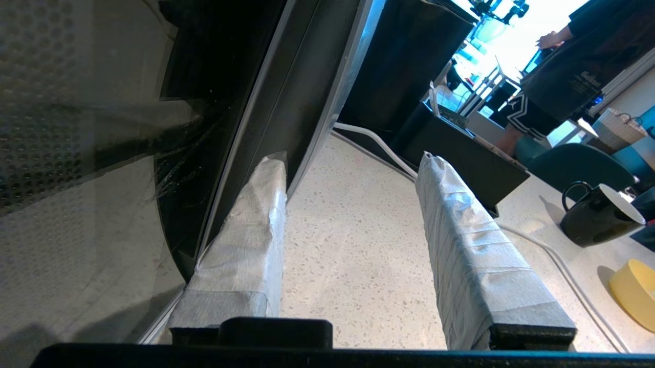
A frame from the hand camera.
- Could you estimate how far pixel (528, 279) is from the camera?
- Somewhere near 81 mm.
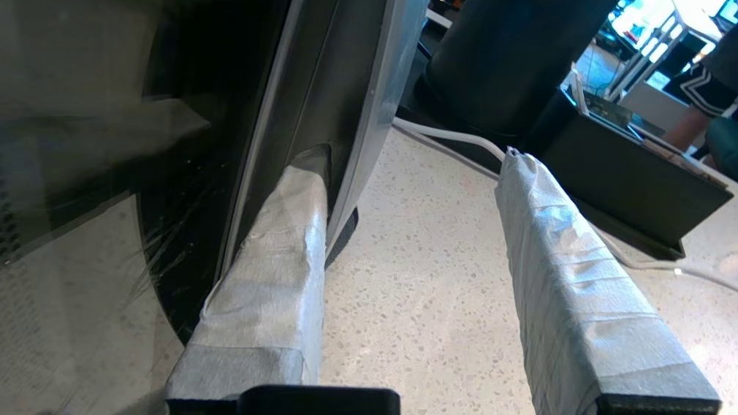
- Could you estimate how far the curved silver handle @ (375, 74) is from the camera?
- Somewhere near 111 mm.
